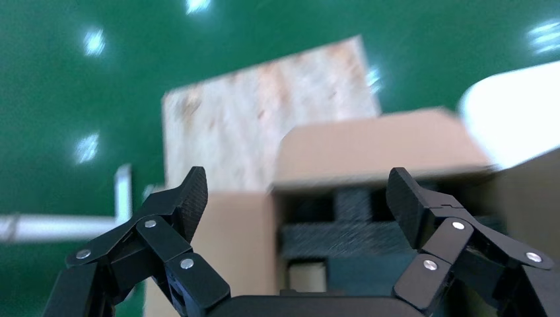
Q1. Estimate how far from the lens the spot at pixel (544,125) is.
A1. The camera's distance to the spot at pixel (544,125) comes out to 39.0 centimetres.

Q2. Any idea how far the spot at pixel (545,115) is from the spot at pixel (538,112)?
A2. Straight-line distance, the spot at pixel (545,115) to the spot at pixel (538,112): 0.9 centimetres.

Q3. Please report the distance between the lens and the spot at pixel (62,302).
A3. The range from the camera to the spot at pixel (62,302) is 7.4 centimetres.

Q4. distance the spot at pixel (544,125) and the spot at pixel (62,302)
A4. The actual distance between the spot at pixel (544,125) and the spot at pixel (62,302) is close to 53.1 centimetres.

